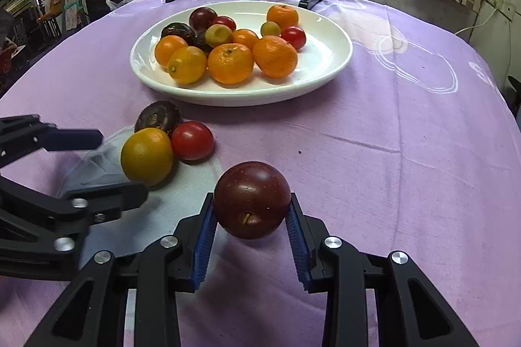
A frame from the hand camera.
Estimate the real-world distance between the dark plum at pixel [251, 199] and the yellow fruit at pixel [147, 156]. Approximately 7.8 cm
Planning a pinch grasp: is the dark plum at pixel [251, 199] narrower than the 2 cm finger gap? No
In this image, which is closer: the yellow fruit at pixel [147, 156] or the dark plum at pixel [251, 199]? The dark plum
